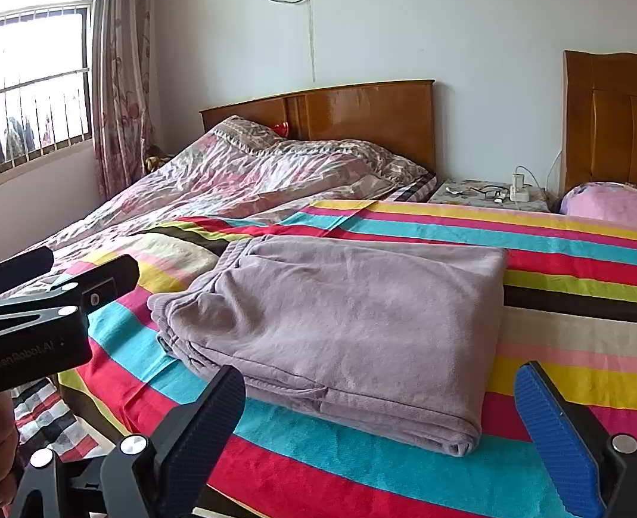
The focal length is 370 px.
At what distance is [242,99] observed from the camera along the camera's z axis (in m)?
2.144

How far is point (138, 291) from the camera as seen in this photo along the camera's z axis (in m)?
0.482

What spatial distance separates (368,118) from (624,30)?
1377mm

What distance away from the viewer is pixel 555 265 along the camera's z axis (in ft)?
1.332

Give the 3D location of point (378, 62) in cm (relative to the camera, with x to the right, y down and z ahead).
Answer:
(26.6, -99.8, 165.9)

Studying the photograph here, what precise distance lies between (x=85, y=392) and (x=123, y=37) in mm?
2506

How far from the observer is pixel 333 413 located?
0.774ft

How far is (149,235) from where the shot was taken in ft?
2.188

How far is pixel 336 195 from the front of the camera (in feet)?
4.427

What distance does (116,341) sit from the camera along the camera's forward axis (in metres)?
0.398

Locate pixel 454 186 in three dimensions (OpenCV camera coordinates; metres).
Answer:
(0.604, -0.331, 1.554)

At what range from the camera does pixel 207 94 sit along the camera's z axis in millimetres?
2264

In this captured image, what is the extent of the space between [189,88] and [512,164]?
7.080 ft

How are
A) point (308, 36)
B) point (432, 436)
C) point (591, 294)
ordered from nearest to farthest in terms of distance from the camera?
point (432, 436)
point (591, 294)
point (308, 36)

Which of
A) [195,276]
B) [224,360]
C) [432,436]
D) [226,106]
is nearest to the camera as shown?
[432,436]

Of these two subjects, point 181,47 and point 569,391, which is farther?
point 181,47

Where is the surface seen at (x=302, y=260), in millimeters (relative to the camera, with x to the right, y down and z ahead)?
(-18, 1, 398)

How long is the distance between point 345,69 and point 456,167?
779 millimetres

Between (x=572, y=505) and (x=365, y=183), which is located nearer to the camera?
(x=572, y=505)

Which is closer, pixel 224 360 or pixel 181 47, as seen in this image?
pixel 224 360

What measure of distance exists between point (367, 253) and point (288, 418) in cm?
18.5

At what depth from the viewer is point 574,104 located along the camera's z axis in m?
1.182

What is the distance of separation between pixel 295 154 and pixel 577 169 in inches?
51.14
